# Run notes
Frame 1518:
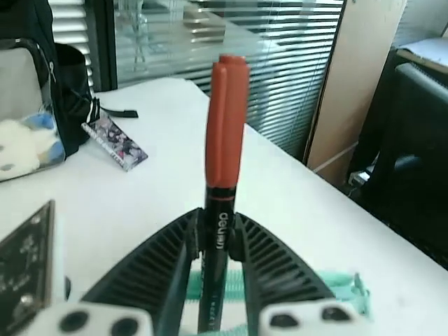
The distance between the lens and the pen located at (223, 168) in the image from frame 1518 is 4.8 inches.
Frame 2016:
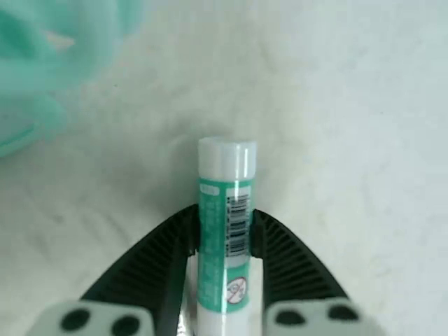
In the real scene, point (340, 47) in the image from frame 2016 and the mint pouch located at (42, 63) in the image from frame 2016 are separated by 4.6 inches, point to point.
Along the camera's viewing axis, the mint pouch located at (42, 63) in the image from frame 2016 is 4.6 inches out.
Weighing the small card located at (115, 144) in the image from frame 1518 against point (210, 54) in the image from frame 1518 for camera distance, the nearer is the small card located at (115, 144) in the image from frame 1518.
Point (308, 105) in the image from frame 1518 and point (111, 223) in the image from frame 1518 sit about 38.4 inches from each other.
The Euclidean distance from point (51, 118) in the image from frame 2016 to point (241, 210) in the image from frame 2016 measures 3.2 inches.
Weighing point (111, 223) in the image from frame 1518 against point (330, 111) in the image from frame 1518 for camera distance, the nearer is point (111, 223) in the image from frame 1518.
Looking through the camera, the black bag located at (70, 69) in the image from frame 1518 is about 16.5 inches away.
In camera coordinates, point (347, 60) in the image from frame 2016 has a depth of 5.3 inches.
